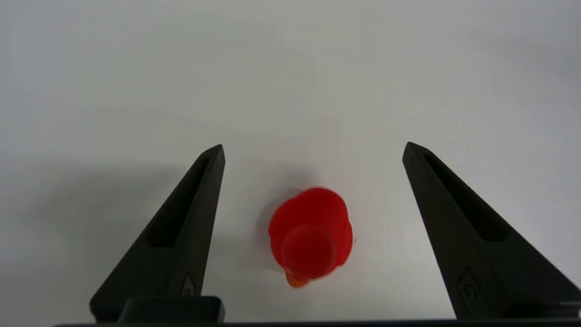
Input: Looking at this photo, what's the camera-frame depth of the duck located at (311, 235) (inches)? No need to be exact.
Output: About 5 in from the camera.
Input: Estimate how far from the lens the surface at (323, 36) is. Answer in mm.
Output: Approximately 204 mm.
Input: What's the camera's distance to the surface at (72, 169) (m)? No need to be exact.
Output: About 0.18 m.
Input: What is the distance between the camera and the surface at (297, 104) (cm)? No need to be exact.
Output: I'd say 19 cm.
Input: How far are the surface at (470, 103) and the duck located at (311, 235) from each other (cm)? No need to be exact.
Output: Close to 15 cm.
